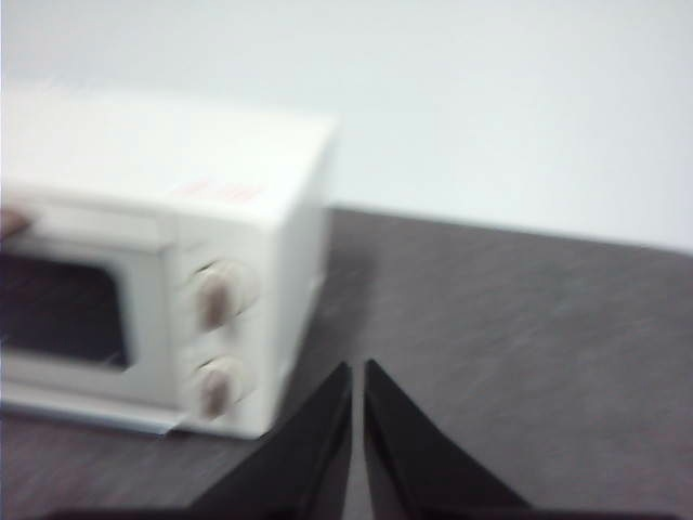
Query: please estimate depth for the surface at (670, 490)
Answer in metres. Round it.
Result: 0.39 m.
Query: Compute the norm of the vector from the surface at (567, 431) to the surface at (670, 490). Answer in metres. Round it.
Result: 0.08 m.
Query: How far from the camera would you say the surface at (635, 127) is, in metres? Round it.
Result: 0.68 m.
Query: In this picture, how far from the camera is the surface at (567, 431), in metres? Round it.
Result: 0.43 m.
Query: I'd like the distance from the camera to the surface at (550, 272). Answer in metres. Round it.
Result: 0.66 m.
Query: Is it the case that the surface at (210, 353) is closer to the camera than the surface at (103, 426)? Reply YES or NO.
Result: YES.
